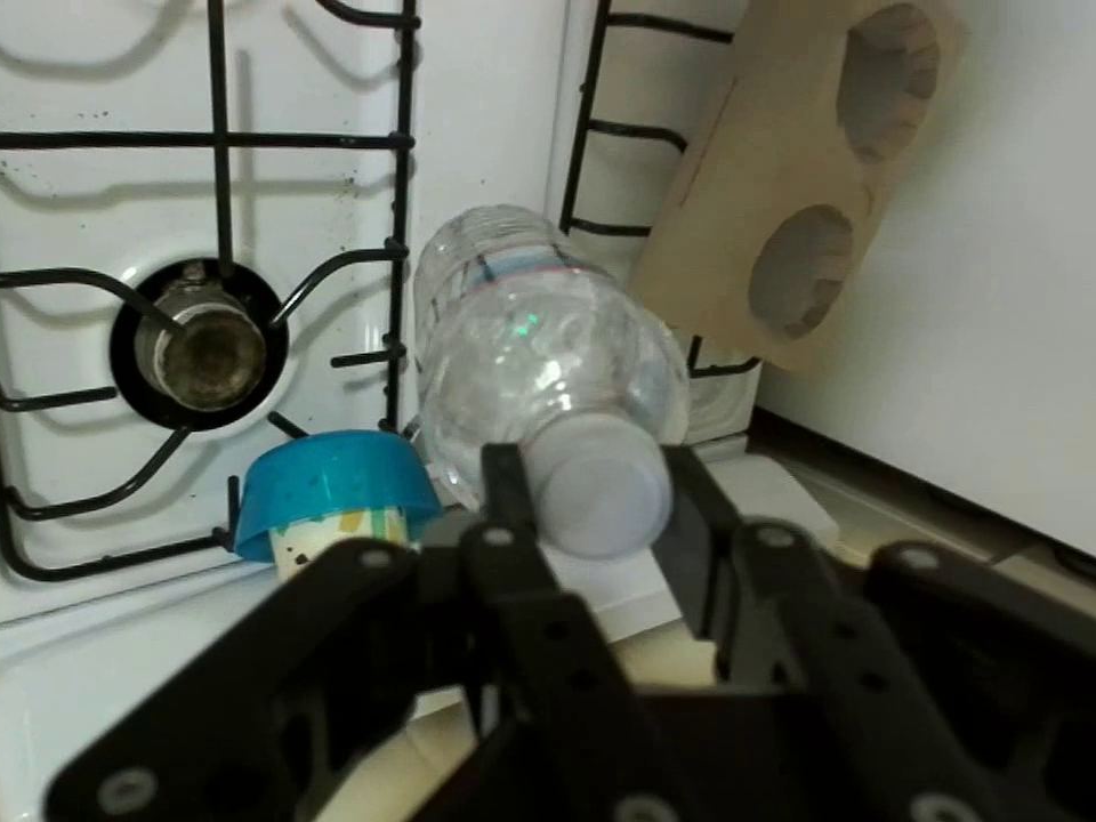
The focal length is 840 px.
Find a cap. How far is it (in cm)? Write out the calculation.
Pixel: (599, 481)
Opposite edges: (583, 413), (618, 555)
Span in the image = √((618 − 583)² + (555 − 413)²) = 146 px
True span ≈ 2.6 cm
Depth = focal length × true span ÷ span in the image = 840 × 2.6 ÷ 146 = 15.0 cm
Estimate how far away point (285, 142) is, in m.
0.446
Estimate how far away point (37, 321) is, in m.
0.417
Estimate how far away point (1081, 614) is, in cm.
10.8
